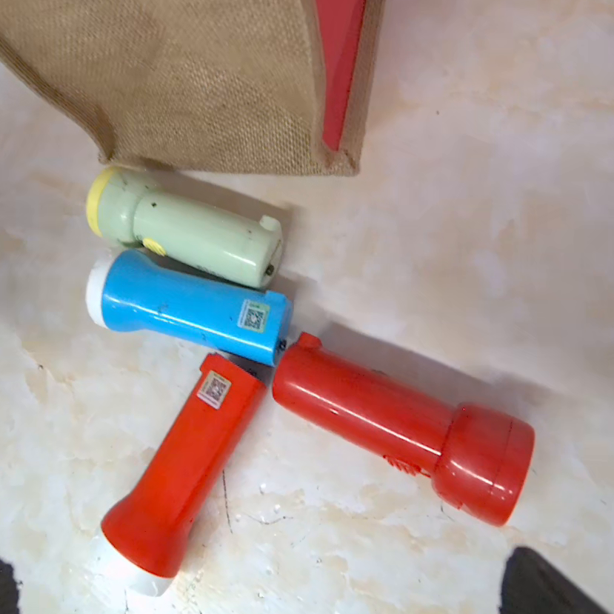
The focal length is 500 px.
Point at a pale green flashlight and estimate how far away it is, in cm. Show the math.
Location: (189, 235)
Edge pixels: (88, 195), (281, 256)
Size in pixels = sqrt((281 - 88)^2 + (256 - 195)^2) = 202 px
Real size ≈ 12.5 cm
Distance = focal length * real size / size in pixels = 500 * 12.5 / 202 = 30.9 cm
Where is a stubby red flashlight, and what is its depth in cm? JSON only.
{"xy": [398, 428], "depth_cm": 23.6}
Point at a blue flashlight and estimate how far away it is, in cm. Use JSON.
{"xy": [192, 307], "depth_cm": 28.4}
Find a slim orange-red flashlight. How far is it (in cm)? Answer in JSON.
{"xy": [181, 466], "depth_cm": 26.4}
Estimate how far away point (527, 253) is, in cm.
27.0
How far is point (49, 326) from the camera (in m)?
0.35
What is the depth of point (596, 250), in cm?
26.1
